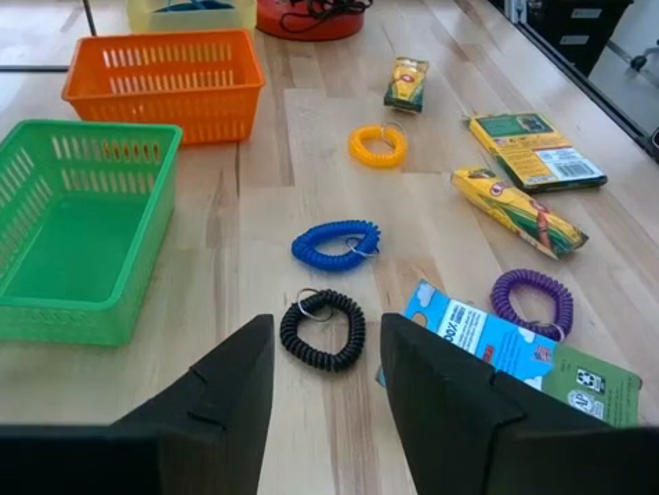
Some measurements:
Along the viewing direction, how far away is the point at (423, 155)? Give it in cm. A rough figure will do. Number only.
39
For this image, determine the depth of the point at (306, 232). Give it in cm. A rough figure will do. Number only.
31
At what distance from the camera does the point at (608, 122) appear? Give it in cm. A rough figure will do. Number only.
46
